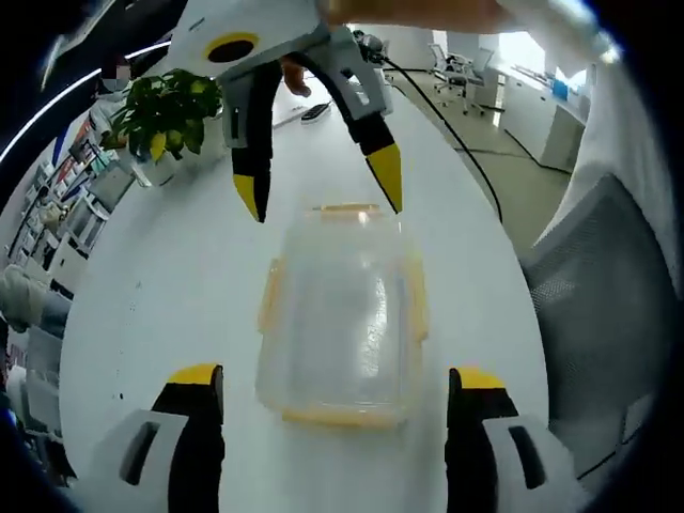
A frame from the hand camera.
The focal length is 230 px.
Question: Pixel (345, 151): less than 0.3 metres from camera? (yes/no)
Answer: no

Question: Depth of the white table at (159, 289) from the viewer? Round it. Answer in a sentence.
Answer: The depth is 0.29 metres.

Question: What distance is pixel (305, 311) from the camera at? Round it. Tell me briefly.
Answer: About 0.23 metres.

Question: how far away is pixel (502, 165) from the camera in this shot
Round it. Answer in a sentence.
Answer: Its depth is about 1.46 metres.

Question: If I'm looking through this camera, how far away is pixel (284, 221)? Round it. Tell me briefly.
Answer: About 0.31 metres from the camera.

